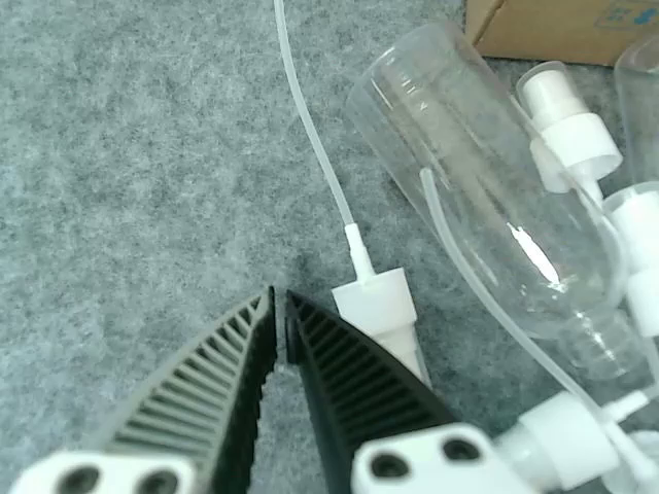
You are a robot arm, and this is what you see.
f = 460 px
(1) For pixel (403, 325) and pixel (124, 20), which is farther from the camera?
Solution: pixel (124, 20)
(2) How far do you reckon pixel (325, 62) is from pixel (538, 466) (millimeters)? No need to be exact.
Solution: 137
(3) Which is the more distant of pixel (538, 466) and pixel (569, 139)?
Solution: pixel (569, 139)
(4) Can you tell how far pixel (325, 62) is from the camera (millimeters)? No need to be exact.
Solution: 159
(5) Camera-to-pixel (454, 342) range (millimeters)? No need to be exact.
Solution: 142
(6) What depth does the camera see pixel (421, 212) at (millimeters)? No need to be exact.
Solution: 142
